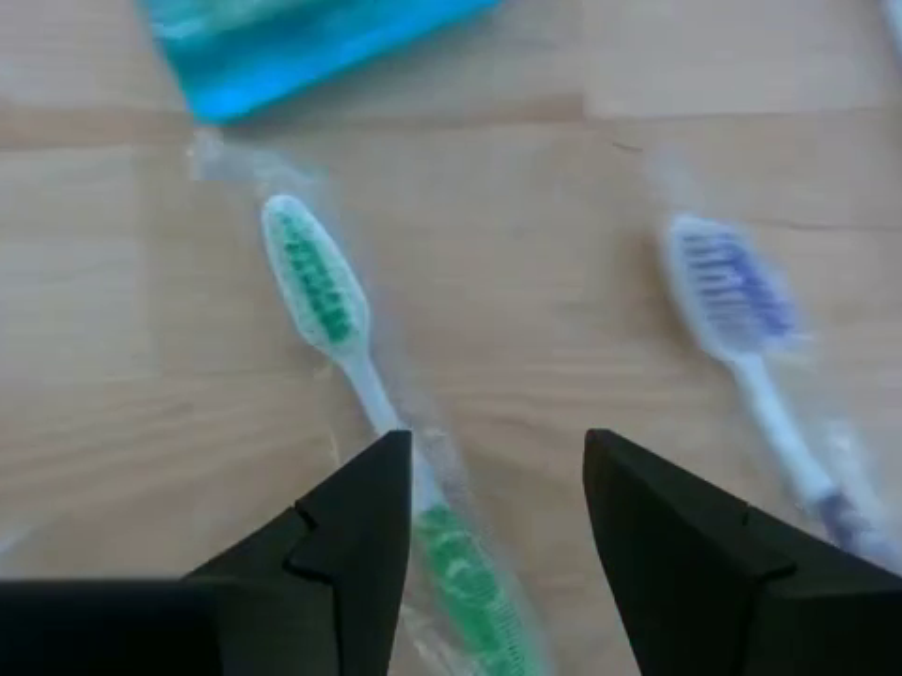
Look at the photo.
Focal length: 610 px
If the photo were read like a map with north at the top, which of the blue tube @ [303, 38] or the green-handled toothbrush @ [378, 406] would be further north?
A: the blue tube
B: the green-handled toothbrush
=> A
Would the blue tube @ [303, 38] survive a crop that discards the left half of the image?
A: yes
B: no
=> B
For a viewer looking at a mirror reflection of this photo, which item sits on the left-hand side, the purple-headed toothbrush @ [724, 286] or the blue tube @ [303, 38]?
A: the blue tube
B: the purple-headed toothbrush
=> B
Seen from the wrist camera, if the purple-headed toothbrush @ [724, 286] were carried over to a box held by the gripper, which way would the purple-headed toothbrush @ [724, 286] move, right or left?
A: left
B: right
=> A
